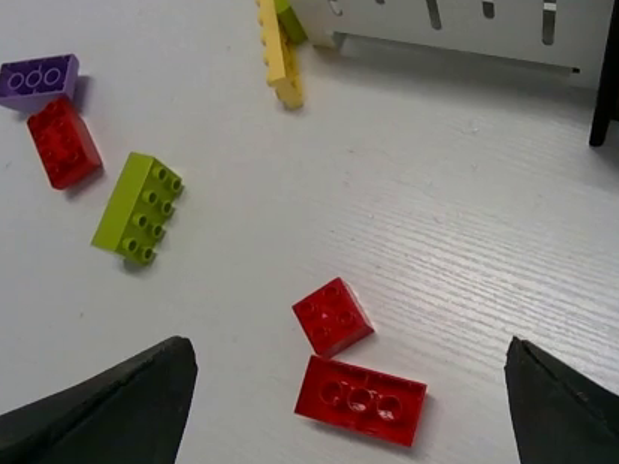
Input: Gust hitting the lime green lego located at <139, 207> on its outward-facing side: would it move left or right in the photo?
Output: right
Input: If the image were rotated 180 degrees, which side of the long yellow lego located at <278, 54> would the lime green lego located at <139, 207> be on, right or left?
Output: right
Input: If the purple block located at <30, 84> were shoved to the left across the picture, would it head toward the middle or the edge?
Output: the edge
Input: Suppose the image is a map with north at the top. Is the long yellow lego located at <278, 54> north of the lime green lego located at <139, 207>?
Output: yes
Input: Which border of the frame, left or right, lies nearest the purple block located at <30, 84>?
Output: left
